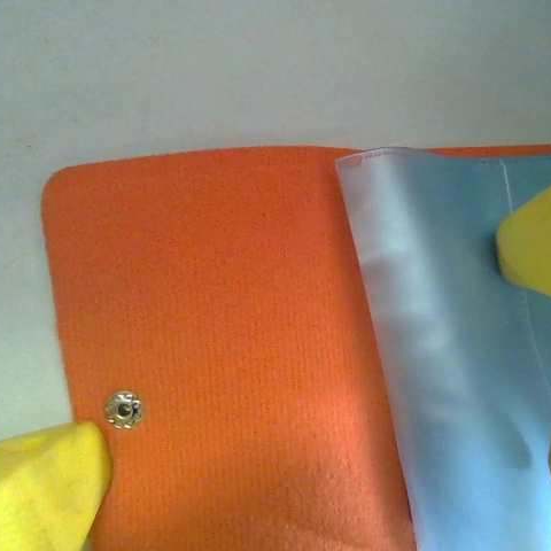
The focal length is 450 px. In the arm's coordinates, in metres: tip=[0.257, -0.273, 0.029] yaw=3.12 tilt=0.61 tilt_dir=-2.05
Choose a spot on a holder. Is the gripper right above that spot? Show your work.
Holder: at (224, 344)
Spot straight below the gripper: (309, 429)
Error right in the image ≈ -0.019 m
Error up in the image ≈ 0.021 m
Image right, in the arm's axes = (cos(yaw), sin(yaw)) = (cos(3.12), sin(3.12)) = (-1.000, 0.022)
Image up, in the arm's axes = (-sin(yaw), cos(yaw)) = (-0.022, -1.000)
Move = error right × image right + error up × image up = -0.019 × (-1.000, 0.022) + 0.021 × (-0.022, -1.000) = (0.019, -0.021) m
New position = tip + move = (0.257, -0.273) + (0.019, -0.021) = (0.276, -0.294) m
Distance to move = √(0.019² + (-0.021)²) = 0.028 m
Lined up (within 0.02 m)? 0.028 ≥ 0.02, so no
